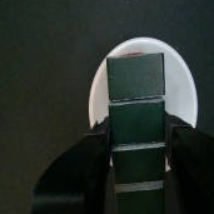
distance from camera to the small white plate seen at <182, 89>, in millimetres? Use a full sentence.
Measured from the camera, the small white plate seen at <182, 89> is 168 mm away.
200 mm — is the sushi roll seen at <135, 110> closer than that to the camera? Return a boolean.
true
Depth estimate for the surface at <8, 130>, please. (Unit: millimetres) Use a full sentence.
Relative to the camera, the surface at <8, 130> sits at a depth of 199 mm.
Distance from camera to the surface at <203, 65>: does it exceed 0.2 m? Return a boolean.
false
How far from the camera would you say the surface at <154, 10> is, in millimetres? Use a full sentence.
The surface at <154, 10> lies at roughly 168 mm from the camera.
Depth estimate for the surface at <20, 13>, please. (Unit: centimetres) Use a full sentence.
The distance between the lens and the surface at <20, 13> is 18.5 cm.
